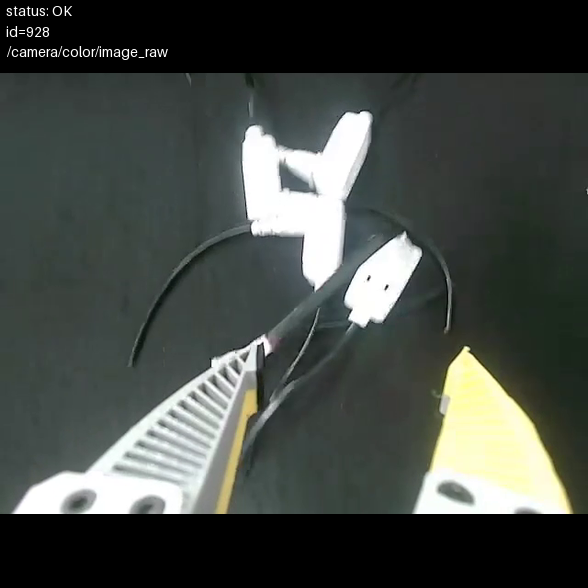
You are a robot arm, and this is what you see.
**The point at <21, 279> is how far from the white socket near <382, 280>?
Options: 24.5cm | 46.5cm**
24.5cm

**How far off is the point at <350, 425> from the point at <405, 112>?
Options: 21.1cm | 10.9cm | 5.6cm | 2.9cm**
21.1cm

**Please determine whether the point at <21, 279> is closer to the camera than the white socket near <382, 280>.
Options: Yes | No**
No

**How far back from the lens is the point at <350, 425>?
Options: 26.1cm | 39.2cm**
26.1cm

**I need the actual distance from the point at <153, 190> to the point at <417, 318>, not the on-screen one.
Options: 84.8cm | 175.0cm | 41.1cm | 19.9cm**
19.9cm

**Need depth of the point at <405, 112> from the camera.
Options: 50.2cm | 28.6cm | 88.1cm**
28.6cm

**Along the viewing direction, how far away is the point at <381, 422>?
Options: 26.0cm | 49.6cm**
26.0cm

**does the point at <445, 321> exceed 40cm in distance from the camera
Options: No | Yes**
No

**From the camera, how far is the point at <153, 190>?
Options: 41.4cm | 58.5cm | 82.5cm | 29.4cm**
29.4cm

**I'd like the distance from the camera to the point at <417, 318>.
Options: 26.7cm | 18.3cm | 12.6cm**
26.7cm

